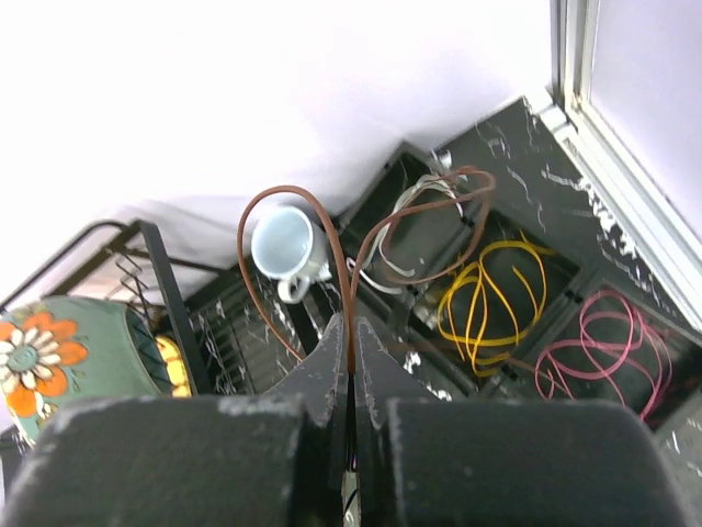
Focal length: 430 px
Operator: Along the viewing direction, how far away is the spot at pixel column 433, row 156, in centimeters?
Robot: 54.7 centimeters
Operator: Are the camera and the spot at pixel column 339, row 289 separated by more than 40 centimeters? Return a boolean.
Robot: True
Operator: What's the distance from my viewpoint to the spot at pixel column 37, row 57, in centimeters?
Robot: 26.4 centimeters
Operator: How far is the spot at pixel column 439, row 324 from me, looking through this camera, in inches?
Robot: 19.5 inches
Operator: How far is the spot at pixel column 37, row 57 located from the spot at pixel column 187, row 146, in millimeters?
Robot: 126 millimeters
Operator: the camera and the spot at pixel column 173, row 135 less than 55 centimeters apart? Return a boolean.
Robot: True
